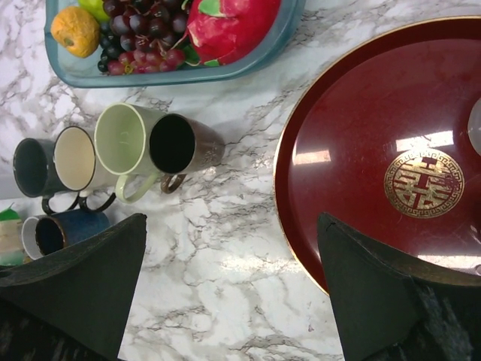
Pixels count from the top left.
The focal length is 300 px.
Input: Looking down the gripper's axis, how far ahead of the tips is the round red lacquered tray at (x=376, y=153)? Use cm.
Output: 14.2
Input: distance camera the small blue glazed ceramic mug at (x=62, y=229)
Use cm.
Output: 38.7
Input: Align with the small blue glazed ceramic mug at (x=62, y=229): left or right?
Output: left
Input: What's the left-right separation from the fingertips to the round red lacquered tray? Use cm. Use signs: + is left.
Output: -15.0
